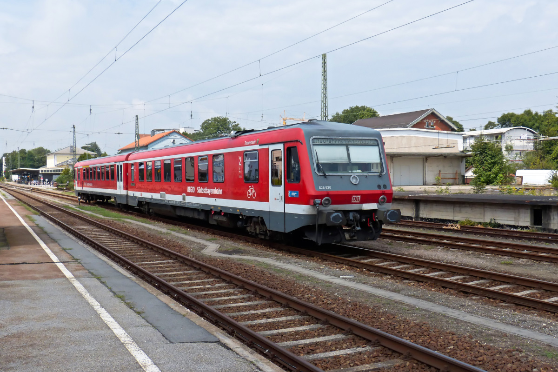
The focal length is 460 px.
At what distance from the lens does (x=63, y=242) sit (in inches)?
543

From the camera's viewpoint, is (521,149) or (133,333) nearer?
(133,333)

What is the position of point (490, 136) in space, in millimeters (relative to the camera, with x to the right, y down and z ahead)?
(36356, -8420, 78250)

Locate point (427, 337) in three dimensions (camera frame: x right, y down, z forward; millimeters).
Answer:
(1782, 1826, 5484)

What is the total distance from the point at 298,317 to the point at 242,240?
8010 mm

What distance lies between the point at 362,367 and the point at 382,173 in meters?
7.62

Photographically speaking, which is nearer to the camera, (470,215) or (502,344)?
(502,344)

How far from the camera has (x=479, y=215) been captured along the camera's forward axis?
1789 cm

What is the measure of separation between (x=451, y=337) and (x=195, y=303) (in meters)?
3.67

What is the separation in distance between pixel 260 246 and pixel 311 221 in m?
2.93

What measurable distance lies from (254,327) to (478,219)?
567 inches

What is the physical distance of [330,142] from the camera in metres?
11.2

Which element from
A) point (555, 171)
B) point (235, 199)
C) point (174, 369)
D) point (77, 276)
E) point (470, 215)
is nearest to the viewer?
point (174, 369)

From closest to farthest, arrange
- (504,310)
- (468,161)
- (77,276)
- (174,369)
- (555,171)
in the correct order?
1. (174,369)
2. (504,310)
3. (77,276)
4. (555,171)
5. (468,161)

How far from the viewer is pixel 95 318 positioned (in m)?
6.02

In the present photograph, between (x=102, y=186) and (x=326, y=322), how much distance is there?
25.6m

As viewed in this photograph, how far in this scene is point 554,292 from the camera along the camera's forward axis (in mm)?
7766

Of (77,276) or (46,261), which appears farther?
(46,261)

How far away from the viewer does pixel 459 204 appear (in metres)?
18.7

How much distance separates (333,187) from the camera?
35.6 feet

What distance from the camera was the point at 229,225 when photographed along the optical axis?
14.9 meters

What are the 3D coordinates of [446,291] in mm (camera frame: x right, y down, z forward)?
(2936, 1850, 8008)

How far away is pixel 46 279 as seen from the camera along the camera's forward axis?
837cm
